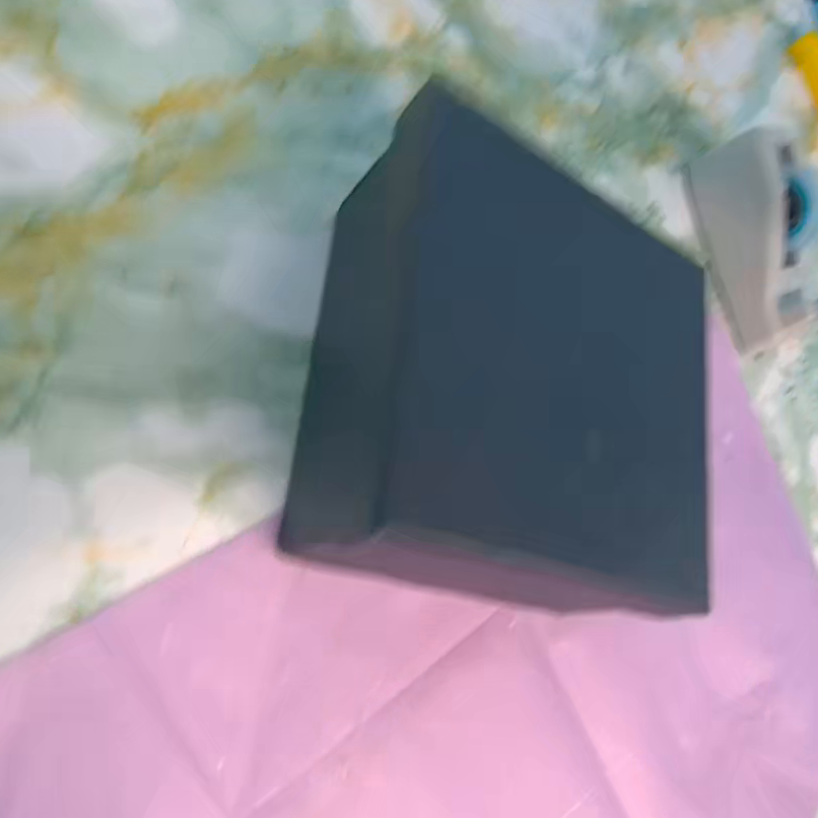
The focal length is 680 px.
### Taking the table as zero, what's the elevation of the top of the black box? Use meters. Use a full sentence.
Measured up from the table, the highest point of the black box is at 0.076 metres.

